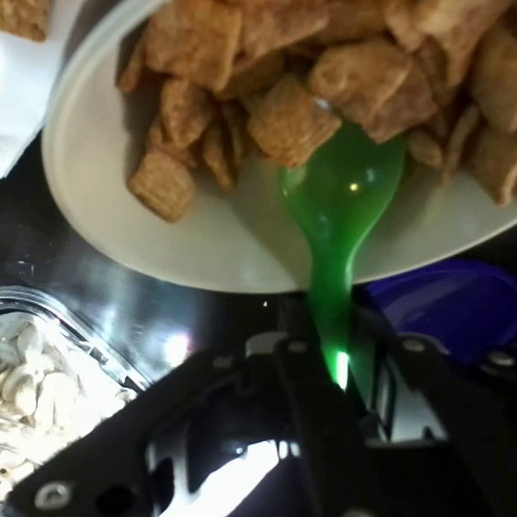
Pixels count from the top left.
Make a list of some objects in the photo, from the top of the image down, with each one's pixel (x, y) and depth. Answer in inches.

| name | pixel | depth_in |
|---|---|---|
| brown cereal square | [197, 41] | 4.2 |
| brown cereal square | [357, 79] | 4.5 |
| brown cereal square | [412, 104] | 4.7 |
| brown cereal square | [289, 124] | 5.0 |
| brown cereal square | [161, 183] | 5.2 |

